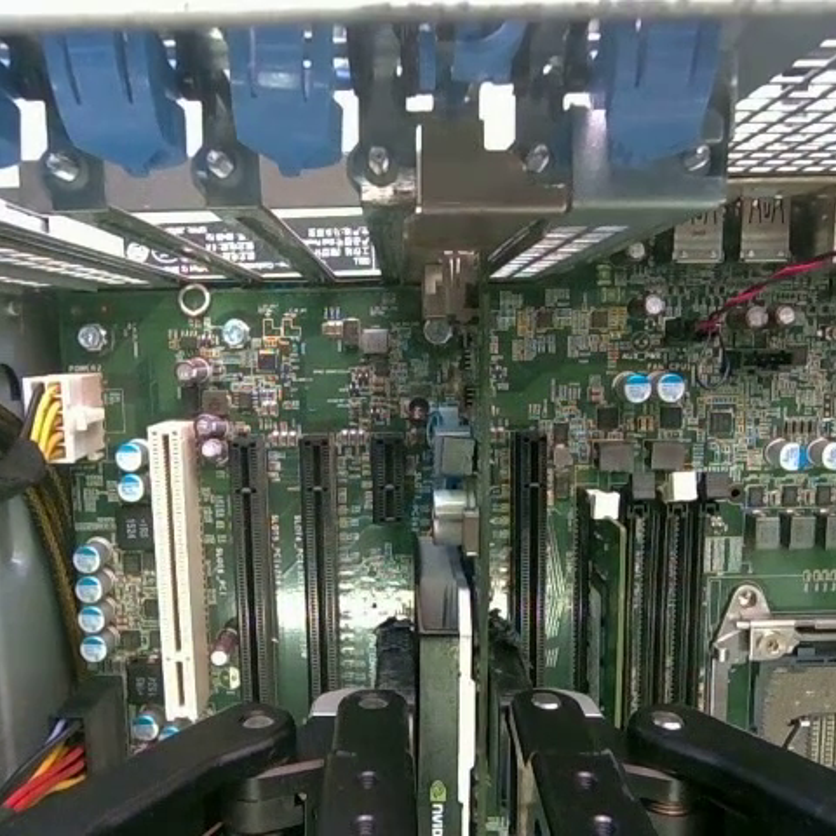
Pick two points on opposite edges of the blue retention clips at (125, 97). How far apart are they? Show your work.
True size: about 1.2 cm
Edges: (58, 113), (170, 88)
Apparent size = sqrt((170 - 58)^2 + (113 - 88)^2) = 115 px
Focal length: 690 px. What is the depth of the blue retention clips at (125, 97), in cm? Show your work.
Distance from the camera = focal length * true size / apparent size = 690 * 1.2 / 115 = 7.2 cm
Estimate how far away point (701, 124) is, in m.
0.08
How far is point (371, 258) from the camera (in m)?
0.16
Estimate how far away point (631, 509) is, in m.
0.19
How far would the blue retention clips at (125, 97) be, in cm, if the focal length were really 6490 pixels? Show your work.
Distance from the camera = focal length * true size / apparent size = 6490 * 1.2 / 115 = 67.7 cm
